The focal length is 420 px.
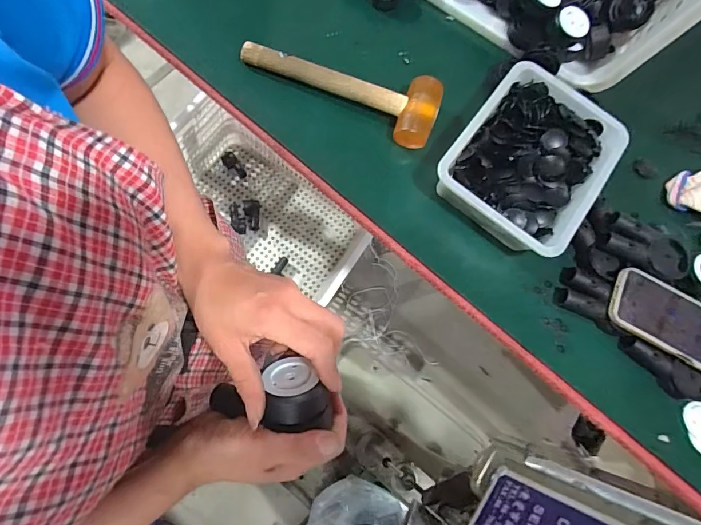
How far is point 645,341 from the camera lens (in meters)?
0.57

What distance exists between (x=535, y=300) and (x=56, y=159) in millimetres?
558

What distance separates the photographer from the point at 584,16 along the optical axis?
24.62 inches

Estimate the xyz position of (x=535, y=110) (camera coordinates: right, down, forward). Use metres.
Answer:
(0.249, -0.210, 0.591)

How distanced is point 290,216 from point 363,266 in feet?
0.98

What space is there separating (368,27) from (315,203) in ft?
2.77

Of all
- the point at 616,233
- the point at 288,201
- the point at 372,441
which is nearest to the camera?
the point at 372,441

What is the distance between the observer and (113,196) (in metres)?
0.22

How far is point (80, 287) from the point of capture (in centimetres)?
19.5

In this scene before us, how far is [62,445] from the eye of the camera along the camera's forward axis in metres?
0.21

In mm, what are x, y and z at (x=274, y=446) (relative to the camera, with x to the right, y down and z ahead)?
(-56, 130, 309)

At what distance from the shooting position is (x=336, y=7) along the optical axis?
2.078 feet

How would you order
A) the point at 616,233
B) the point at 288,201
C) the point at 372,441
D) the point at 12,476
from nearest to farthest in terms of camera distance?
the point at 12,476, the point at 372,441, the point at 616,233, the point at 288,201

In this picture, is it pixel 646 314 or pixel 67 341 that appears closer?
pixel 67 341

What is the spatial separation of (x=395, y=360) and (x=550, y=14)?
1.03 m

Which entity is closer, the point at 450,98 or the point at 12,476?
the point at 12,476

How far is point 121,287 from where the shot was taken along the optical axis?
0.23 m

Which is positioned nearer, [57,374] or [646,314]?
[57,374]

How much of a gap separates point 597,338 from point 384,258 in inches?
35.07

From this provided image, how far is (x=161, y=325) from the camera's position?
278mm

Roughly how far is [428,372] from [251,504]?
663 millimetres

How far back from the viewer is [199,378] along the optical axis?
1.393 ft

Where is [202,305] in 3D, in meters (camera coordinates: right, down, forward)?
(-0.113, 0.031, 0.312)
